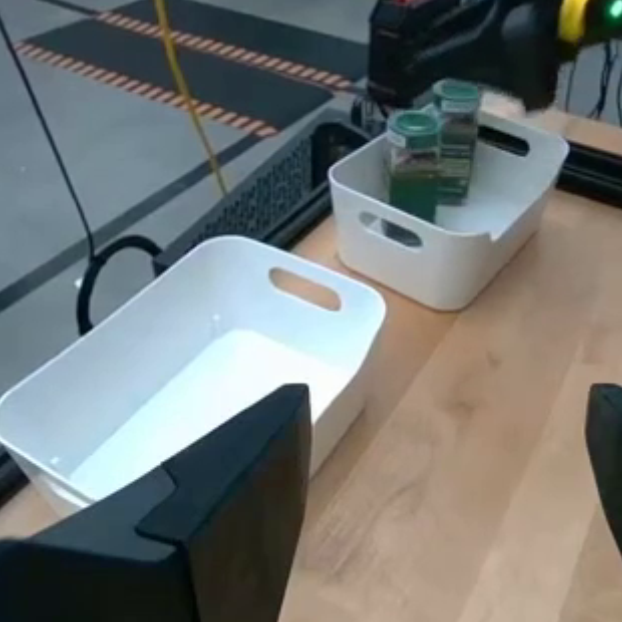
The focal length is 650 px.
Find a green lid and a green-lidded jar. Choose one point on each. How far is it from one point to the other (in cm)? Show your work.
Green lid: pixel (414, 123), depth ≈ 51.8 cm
Green-lidded jar: pixel (414, 173), depth ≈ 52.3 cm
Gap in the image plane ≈ 3.9 cm
Depth gap = 52.3 - 51.8 = 0.5 cm
Total distance = √(gap in the image plane² + depth gap²) = √(3.9² + 0.5²) = 3.9 cm
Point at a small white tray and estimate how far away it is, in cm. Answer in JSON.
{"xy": [213, 336], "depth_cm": 47.1}
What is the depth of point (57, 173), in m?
2.165
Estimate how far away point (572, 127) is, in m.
0.755
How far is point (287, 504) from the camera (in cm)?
8.9
